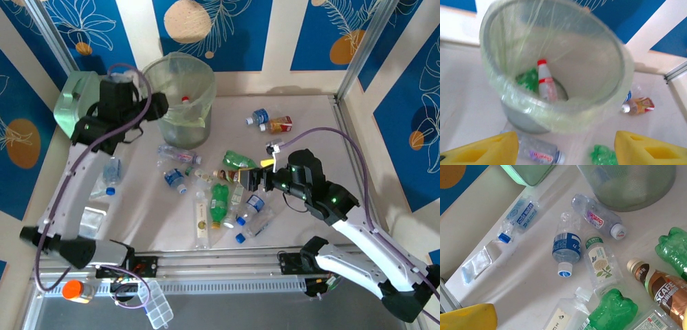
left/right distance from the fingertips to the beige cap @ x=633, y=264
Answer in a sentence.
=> Lining my fingers up with the beige cap @ x=633, y=264 takes a sideways move of 8.1 cm to the right.
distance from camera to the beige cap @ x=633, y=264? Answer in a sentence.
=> The distance from the camera to the beige cap @ x=633, y=264 comes out to 36.2 cm.
